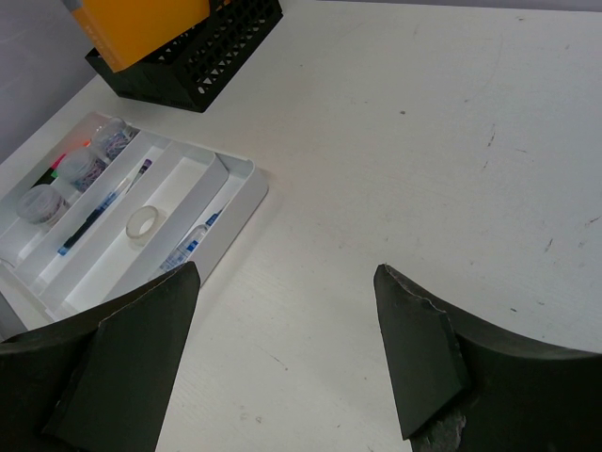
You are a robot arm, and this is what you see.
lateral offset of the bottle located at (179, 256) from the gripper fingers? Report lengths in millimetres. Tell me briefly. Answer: 135 millimeters left, more or less.
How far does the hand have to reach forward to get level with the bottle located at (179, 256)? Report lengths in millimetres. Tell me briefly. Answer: Around 161 millimeters forward.
